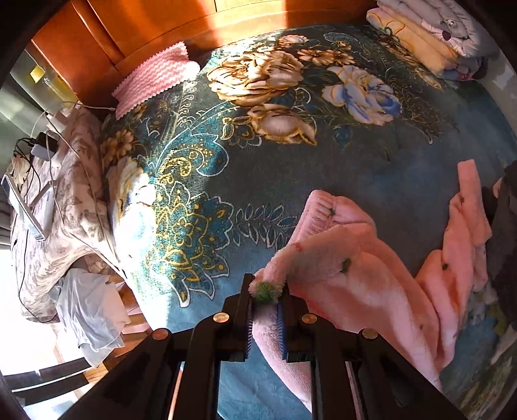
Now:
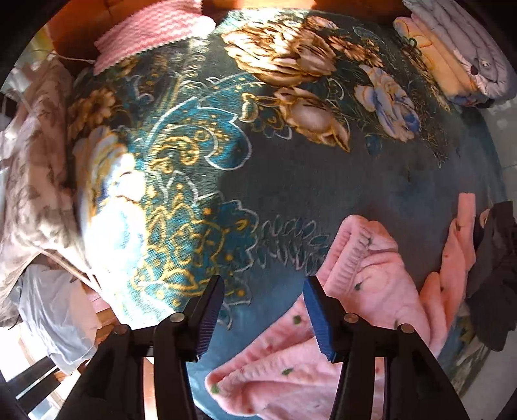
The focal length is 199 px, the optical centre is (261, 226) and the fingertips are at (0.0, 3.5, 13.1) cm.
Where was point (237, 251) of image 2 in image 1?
[217, 233]
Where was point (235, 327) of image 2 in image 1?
[217, 297]
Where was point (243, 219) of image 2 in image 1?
[222, 209]
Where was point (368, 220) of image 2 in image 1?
[332, 195]
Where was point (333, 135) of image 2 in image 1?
[299, 134]
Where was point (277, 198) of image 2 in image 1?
[249, 191]
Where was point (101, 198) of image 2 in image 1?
[127, 205]
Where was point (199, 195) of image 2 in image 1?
[191, 196]
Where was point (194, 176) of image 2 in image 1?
[188, 183]
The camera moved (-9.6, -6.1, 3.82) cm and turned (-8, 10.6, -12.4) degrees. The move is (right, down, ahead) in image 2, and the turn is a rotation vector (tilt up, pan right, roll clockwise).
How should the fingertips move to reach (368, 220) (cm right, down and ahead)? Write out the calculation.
Same point in image 1: (332, 195)
Lens distortion: too large to triangulate
Estimated depth ≈ 24.2 cm
Right of the camera ≈ 14.6 cm
Down from the camera ≈ -0.8 cm
Offset = (right, down, depth) - fingertips = (14.6, -0.8, 24.2) - (0.0, 3.5, 13.1) = (14.6, -4.3, 11.1) cm
Between the fingers? no
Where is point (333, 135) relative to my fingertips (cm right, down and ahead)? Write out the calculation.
Same point in image 1: (299, 134)
Lens distortion: too large to triangulate
Estimated depth ≈ 24.5 cm
Right of the camera ≈ 10.2 cm
Down from the camera ≈ -12.8 cm
Offset = (right, down, depth) - fingertips = (10.2, -12.8, 24.5) - (0.0, 3.5, 13.1) = (10.2, -16.3, 11.4) cm
Between the fingers? no
